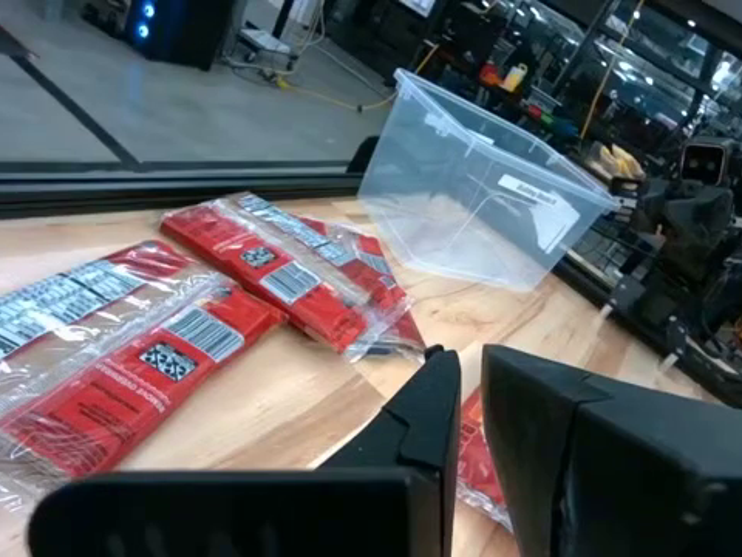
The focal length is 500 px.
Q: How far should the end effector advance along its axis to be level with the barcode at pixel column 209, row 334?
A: 6.4 inches
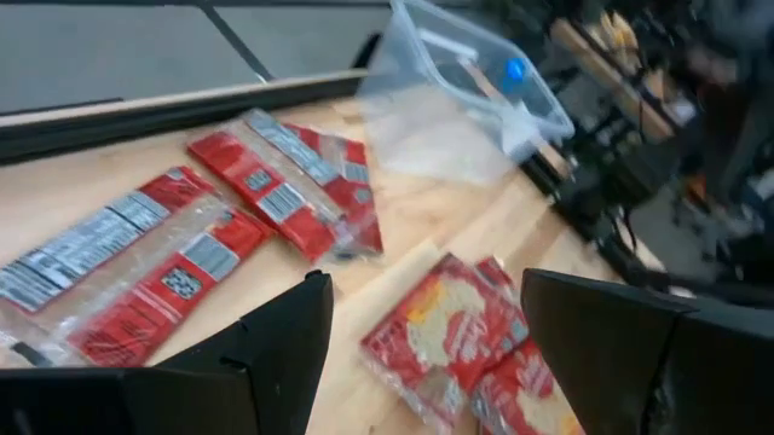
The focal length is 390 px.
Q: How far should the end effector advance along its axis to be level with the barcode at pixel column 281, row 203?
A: 10.3 inches
